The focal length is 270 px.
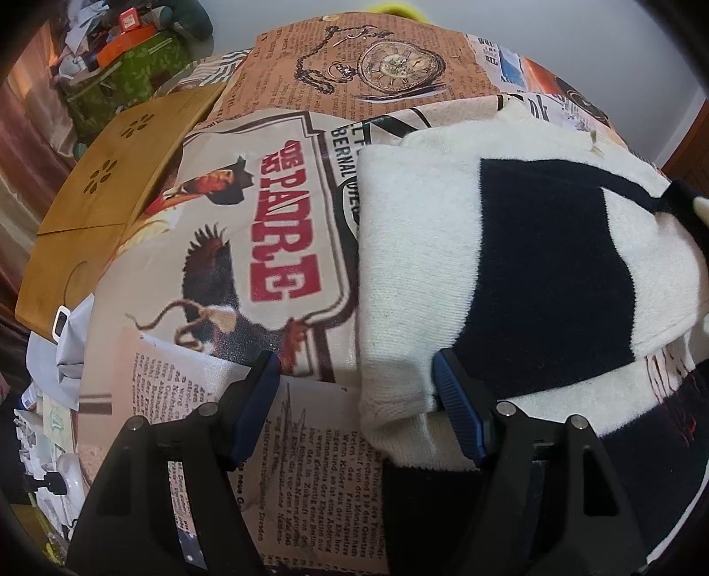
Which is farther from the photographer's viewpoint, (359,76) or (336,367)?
(359,76)

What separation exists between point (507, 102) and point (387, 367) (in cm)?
29.7

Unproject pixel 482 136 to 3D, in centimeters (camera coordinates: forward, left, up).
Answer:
(18.3, -10.5, 12.4)

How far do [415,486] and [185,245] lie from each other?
0.598 ft

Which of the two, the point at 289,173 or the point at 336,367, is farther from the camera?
the point at 289,173

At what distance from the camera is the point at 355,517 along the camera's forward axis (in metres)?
0.089

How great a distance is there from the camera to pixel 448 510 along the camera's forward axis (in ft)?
0.278

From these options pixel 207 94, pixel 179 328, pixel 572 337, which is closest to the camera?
pixel 572 337

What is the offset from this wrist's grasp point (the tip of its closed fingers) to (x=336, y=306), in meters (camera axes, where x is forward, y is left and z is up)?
(0.009, 0.010, 0.024)

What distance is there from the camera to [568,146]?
0.584ft

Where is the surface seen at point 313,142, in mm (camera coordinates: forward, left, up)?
(209, 36, 123)

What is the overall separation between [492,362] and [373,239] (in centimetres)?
7.5

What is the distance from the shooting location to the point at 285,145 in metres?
0.239

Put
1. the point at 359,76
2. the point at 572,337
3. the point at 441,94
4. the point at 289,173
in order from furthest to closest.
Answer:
1. the point at 359,76
2. the point at 441,94
3. the point at 289,173
4. the point at 572,337

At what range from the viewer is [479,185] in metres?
0.132

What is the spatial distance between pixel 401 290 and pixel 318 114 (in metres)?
0.258

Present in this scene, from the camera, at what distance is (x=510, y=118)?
0.195 metres

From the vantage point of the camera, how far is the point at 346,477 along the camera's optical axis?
101mm

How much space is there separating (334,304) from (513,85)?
470 mm

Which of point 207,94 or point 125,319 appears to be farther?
point 207,94

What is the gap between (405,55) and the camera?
0.993 ft

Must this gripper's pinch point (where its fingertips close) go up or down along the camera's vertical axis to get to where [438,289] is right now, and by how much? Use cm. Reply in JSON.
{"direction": "up", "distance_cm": 3.3}

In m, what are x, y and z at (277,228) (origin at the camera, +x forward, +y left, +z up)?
(0.162, 0.048, 0.036)

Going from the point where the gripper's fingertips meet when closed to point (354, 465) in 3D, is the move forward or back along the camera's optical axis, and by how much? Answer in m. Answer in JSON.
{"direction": "back", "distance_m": 0.027}

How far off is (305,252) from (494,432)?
13.1 centimetres

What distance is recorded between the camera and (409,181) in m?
0.134

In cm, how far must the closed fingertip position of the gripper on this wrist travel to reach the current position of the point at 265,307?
5.2
